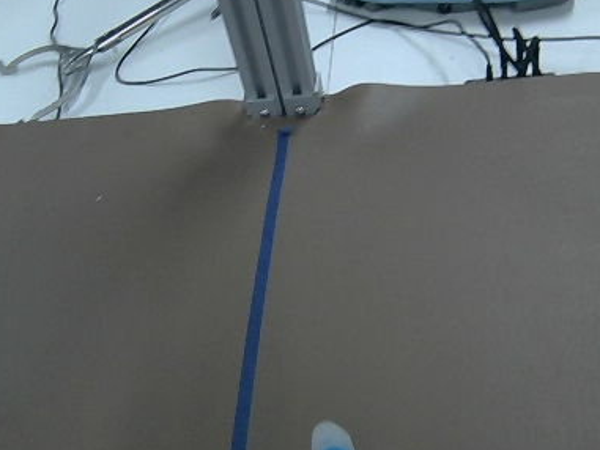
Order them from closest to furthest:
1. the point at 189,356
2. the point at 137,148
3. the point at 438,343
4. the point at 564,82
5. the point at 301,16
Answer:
the point at 438,343, the point at 189,356, the point at 301,16, the point at 564,82, the point at 137,148

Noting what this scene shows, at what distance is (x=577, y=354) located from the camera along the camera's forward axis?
464 millimetres

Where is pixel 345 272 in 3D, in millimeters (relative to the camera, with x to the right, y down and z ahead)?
(34, 36, 539)

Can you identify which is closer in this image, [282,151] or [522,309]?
[522,309]

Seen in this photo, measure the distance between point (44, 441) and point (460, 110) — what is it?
41.7cm

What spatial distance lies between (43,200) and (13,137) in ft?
0.347

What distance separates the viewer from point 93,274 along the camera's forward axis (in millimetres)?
587

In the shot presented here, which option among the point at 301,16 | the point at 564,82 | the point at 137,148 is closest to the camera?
the point at 301,16

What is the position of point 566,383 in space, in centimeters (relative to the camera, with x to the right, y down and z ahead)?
(16.7, 9.9, 45.3)

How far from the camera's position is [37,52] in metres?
0.992

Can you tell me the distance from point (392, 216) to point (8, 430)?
319 millimetres

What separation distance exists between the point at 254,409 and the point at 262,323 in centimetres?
6.7

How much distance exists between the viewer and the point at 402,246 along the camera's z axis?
1.788 ft

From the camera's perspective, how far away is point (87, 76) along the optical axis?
953 mm

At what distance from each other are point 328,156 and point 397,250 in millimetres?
121

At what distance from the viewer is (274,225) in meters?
0.582

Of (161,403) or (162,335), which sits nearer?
(161,403)

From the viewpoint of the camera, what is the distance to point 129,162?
2.178 feet

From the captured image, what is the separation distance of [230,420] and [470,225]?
0.226 metres

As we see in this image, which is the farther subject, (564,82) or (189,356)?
(564,82)

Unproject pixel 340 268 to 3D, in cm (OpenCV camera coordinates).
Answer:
(3.1, 3.2, 54.3)

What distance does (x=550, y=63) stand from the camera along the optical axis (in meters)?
0.795

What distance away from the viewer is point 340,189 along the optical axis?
59.3 centimetres
